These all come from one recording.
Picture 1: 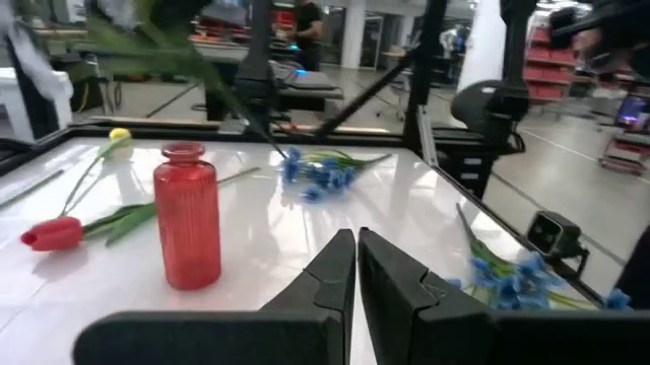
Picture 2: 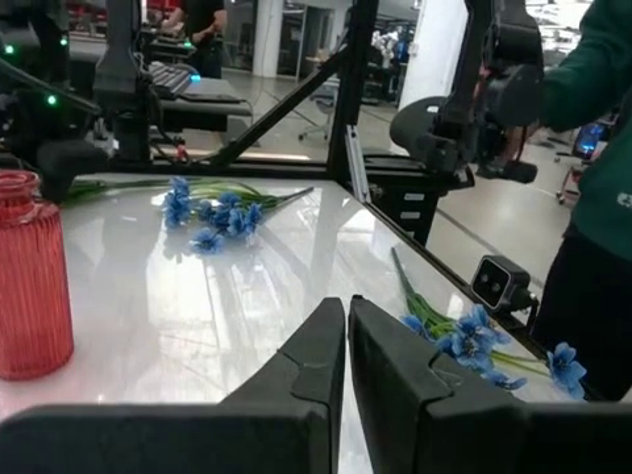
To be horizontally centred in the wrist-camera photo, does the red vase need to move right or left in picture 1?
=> right
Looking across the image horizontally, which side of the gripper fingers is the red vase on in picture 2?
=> left
